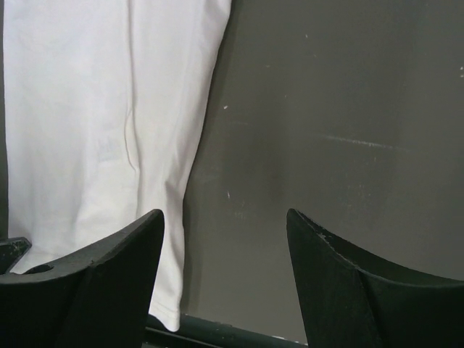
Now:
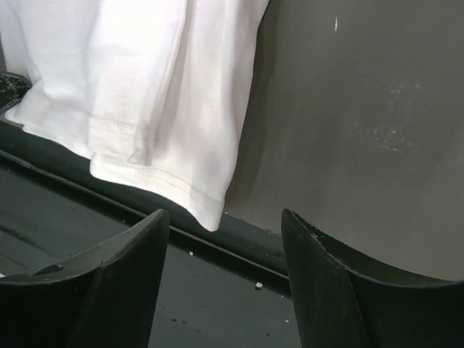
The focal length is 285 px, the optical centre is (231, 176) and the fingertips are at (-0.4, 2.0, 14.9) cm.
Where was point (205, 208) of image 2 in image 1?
[167, 316]
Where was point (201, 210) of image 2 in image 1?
[165, 318]
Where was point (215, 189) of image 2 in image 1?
[171, 303]
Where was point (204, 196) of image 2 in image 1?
[165, 308]
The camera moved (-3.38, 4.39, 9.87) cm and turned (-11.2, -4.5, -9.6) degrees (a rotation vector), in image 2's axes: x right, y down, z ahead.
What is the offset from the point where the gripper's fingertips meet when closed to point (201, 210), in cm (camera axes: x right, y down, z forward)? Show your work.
Same point in image 1: (165, 318)
Lens distortion: small
Without the rotation = (165, 318) rotated by (11.2, 4.5, 9.6) degrees = (176, 243)
Shift in y = 243 - 210 = 33 px
Pixels from centre = 243 - 176 = 67 px
Depth = (focal length · move down - pixels from centre · move ahead) / shift = (285 · 4.39 - 67 · 9.87) / 33 = (1251.15 - 661.29) / 33 = 589.86 / 33 = 17.9 cm
Right of the camera = (x - centre x) · depth / focal length = (201 - 231) · 17.9 / 285 = -1.9 cm
Down from the camera = (y - centre y) · depth / focal length = (210 - 176) · 17.9 / 285 = 2.1 cm
From the fingertips = (right, down, depth) - fingertips = (-1.9, 2.1, 17.9) - (-0.4, 2.0, 14.9) = (-1.5, 0.1, 3.0) cm
Would closing now pinch that exact spot? no
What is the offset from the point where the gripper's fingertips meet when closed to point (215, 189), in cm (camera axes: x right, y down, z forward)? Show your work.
Same point in image 1: (171, 303)
Lens distortion: small
Without the rotation = (171, 303) rotated by (11.2, 4.5, 9.6) degrees = (183, 231)
Shift in y = 231 - 189 = 42 px
Pixels from centre = 231 - 176 = 55 px
Depth = (focal length · move down - pixels from centre · move ahead) / shift = (285 · 4.39 - 55 · 9.87) / 42 = (1251.15 - 542.85) / 42 = 708.3 / 42 = 16.9 cm
Right of the camera = (x - centre x) · depth / focal length = (215 - 231) · 16.9 / 285 = -0.9 cm
Down from the camera = (y - centre y) · depth / focal length = (189 - 176) · 16.9 / 285 = 0.8 cm
From the fingertips = (right, down, depth) - fingertips = (-0.9, 0.8, 16.9) - (-0.4, 2.0, 14.9) = (-0.5, -1.2, 2.0) cm
Would closing now pinch that exact spot? no
